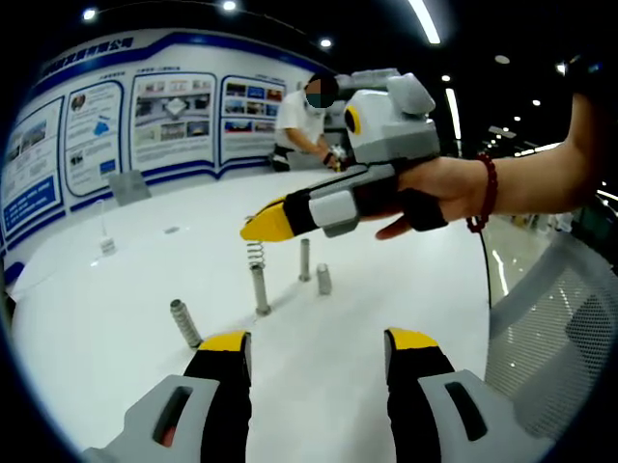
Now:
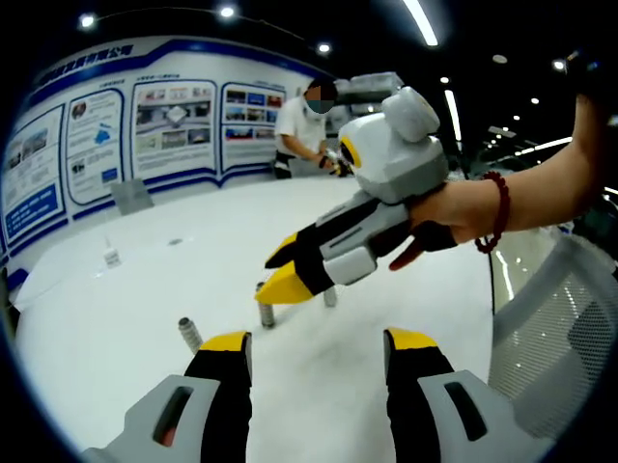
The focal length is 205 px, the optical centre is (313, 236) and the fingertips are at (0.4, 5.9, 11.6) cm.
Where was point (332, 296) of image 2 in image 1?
[326, 283]
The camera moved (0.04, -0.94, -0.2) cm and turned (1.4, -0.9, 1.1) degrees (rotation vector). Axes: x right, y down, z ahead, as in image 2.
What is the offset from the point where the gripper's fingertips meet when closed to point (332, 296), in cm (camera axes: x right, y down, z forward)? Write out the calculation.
In image 1: (326, 283)
Lens distortion: small
With the camera's turn undone = (326, 283) rotated by (-1.4, 0.9, -1.1) degrees = (330, 288)
Shift in y = 288 - 296 = -8 px, too small to triangulate
Depth by eye ≈ 25.2 cm
Right of the camera ≈ 2.4 cm
Down from the camera ≈ 7.7 cm
From the fingertips = (right, down, depth) - fingertips = (2.4, 7.7, 25.2) - (0.4, 5.9, 11.6) = (2.0, 1.8, 13.6) cm
Is that point where the fingertips would close? no
